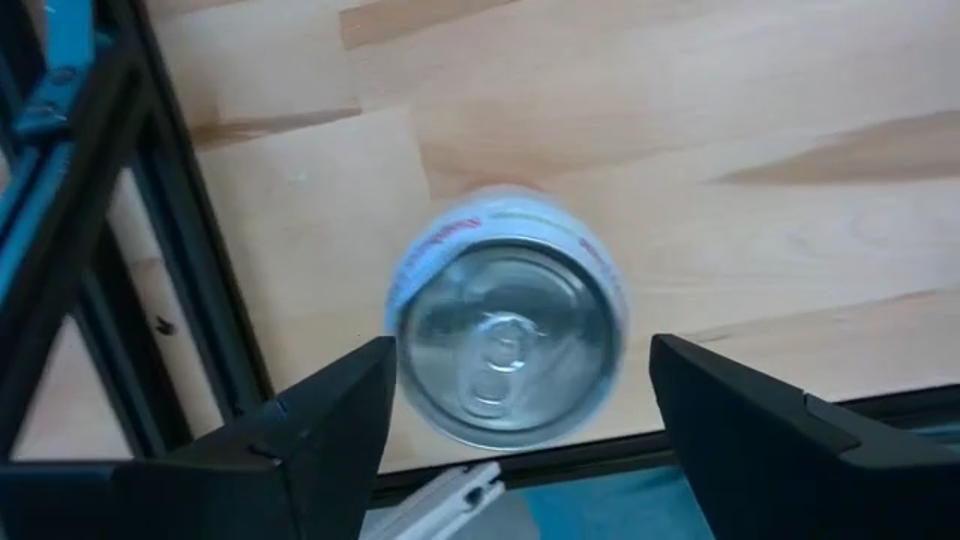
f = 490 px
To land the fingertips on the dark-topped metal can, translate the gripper 5 mm to the left, 12 mm up and 3 mm forward.
